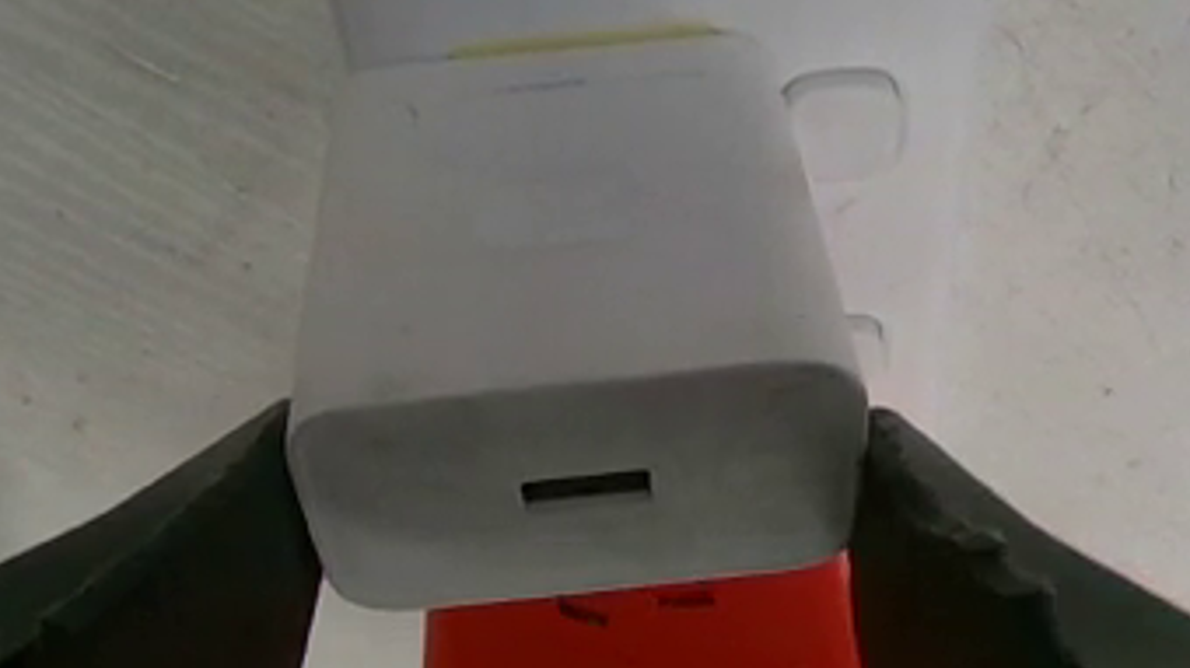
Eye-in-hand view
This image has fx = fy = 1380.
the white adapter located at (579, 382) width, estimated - 51 millimetres
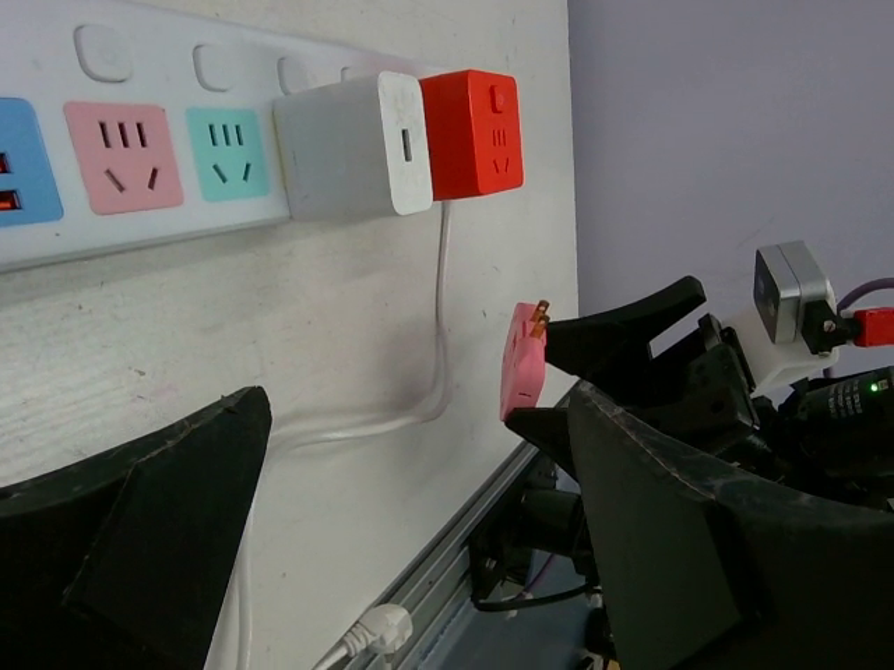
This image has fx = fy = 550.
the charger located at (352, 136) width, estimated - 63 millimetres
